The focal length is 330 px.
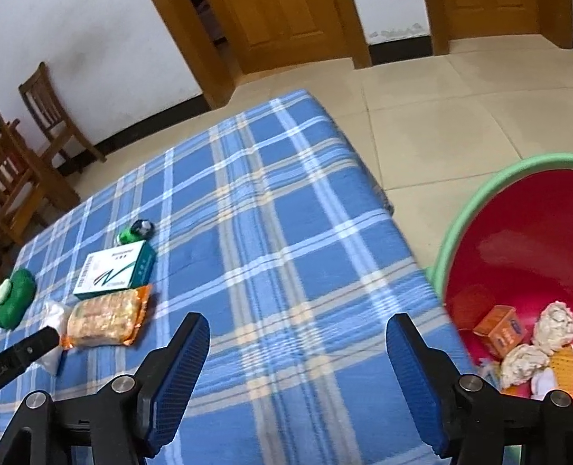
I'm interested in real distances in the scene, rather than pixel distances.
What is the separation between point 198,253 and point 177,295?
0.129ft

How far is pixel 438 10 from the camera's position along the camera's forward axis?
49.57 inches

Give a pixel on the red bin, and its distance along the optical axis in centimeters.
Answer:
[572,242], 23.9 centimeters

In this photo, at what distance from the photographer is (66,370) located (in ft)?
0.769

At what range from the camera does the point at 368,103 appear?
1336mm

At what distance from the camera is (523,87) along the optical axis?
1064 millimetres

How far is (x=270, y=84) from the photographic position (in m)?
1.817

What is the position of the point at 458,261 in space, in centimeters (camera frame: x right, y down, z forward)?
(13.3, 2.2, 22.9)

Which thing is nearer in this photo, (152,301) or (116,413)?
(116,413)

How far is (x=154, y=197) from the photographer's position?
1.149 ft

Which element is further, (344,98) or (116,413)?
(344,98)

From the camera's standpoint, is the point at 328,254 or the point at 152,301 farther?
the point at 152,301

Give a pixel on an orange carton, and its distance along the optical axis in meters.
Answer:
[501, 326], 0.316 meters

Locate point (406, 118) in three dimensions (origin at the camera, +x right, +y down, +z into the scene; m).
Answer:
(0.472, -0.455, 1.180)

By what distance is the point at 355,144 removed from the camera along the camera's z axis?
46.62 inches

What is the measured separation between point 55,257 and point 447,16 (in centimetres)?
207.8

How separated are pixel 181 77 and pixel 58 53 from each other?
0.926 m

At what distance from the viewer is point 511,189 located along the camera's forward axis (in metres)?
0.221

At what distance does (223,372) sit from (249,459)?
0.058m
